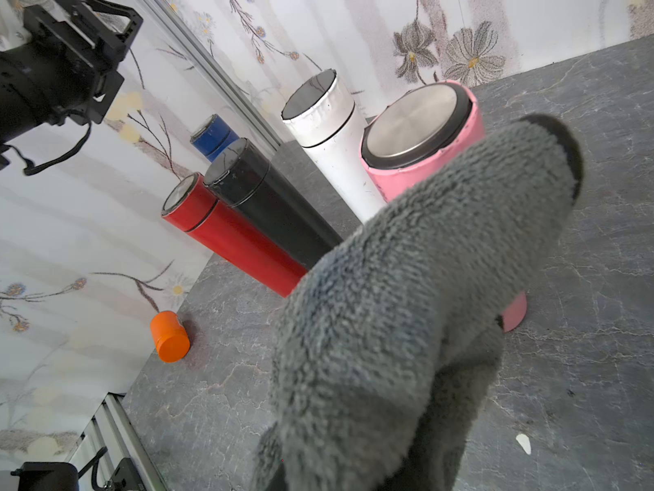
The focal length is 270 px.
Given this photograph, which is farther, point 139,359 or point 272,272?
point 139,359

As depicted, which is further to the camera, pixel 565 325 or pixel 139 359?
pixel 139 359

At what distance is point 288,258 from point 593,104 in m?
0.439

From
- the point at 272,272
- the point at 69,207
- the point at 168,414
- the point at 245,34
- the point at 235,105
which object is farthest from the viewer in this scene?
the point at 235,105

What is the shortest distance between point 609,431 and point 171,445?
0.541 m

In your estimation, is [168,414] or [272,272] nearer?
[272,272]

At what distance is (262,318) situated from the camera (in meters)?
0.481

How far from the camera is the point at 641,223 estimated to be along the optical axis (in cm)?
23.7

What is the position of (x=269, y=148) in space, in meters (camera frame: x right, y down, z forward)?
(-0.174, -0.280, 0.859)

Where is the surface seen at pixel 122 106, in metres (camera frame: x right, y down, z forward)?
(-0.450, -0.286, 0.628)

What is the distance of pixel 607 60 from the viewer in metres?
0.351

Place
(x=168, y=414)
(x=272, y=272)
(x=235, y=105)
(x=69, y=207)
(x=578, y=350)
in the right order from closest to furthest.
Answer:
1. (x=578, y=350)
2. (x=272, y=272)
3. (x=168, y=414)
4. (x=69, y=207)
5. (x=235, y=105)

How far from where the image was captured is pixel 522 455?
0.687 feet

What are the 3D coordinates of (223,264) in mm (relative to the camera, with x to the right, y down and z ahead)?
(-242, 40, 668)

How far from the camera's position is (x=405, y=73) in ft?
1.770

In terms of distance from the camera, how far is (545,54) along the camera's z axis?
1.322 ft

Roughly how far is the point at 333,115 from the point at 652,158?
0.326 meters

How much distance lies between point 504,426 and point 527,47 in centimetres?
49.8

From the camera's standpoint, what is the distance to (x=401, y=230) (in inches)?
2.37

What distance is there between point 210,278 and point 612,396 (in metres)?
0.678

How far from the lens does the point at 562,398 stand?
8.33 inches

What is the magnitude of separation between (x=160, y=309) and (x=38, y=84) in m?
0.544

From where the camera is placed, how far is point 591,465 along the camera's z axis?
0.186 m
